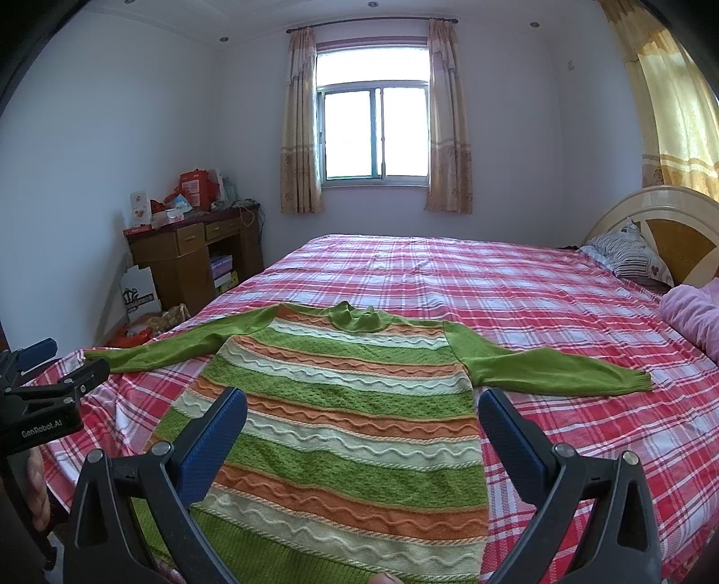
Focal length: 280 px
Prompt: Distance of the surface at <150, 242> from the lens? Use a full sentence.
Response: The estimated depth of the surface at <150, 242> from the camera is 54.3 inches.

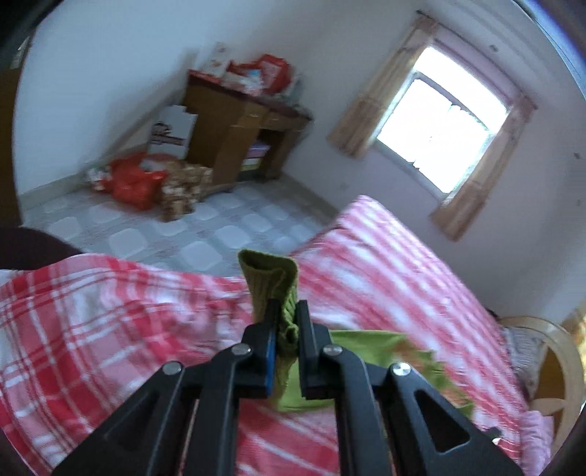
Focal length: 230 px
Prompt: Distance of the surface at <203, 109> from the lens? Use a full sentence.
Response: The estimated depth of the surface at <203, 109> from the camera is 45.4 inches.

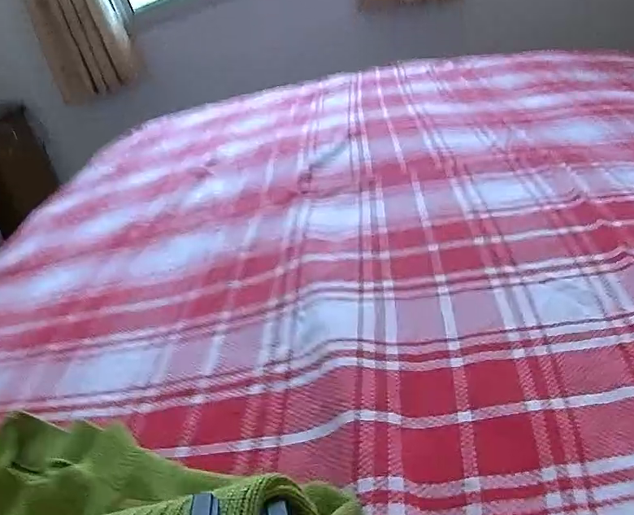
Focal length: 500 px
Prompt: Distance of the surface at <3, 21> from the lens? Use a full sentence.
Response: The estimated depth of the surface at <3, 21> from the camera is 68.1 inches.

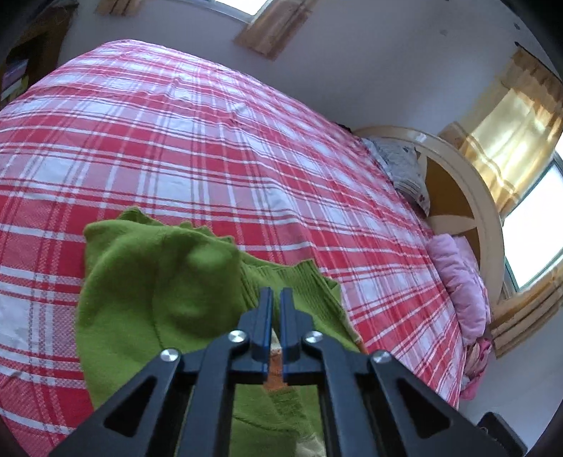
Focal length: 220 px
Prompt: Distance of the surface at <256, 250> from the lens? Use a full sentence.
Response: The estimated depth of the surface at <256, 250> from the camera is 9.9 inches.

